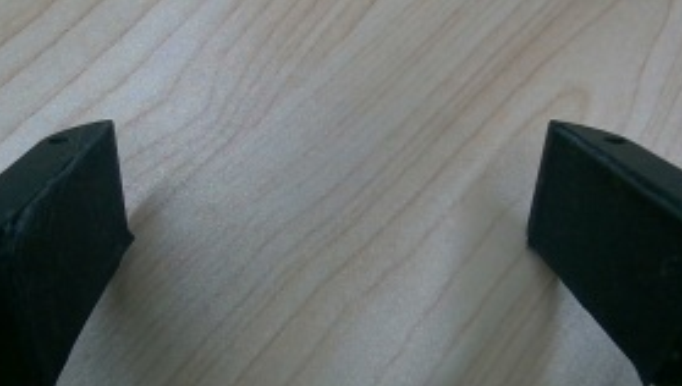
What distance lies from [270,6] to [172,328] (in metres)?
0.08

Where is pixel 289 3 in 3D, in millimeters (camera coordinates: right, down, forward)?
(-13, -46, 127)

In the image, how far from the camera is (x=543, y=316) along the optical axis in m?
0.11

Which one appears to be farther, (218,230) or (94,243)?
(218,230)

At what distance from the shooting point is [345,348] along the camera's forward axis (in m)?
0.10

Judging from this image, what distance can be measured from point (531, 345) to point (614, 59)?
2.81 inches

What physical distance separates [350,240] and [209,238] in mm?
28

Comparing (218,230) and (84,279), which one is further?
(218,230)

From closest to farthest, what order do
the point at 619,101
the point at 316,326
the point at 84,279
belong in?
the point at 84,279, the point at 316,326, the point at 619,101

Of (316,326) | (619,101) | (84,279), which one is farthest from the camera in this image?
(619,101)

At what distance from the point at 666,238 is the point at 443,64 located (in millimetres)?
66

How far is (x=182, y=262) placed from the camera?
4.06 inches

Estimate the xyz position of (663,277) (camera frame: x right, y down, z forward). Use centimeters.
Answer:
(4.2, 1.1, 7.4)

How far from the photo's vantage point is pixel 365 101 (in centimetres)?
11.9

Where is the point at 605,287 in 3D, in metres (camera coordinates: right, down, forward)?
(0.040, 0.014, 0.085)

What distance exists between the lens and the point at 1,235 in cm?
6.0

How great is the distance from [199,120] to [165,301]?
0.129ft

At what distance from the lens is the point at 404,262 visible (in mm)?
107

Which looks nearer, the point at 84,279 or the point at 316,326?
the point at 84,279

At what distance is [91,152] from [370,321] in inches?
2.30

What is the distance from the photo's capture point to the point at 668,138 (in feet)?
0.40

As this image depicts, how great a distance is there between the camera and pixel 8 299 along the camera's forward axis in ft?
0.20

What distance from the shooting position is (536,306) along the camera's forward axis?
106mm
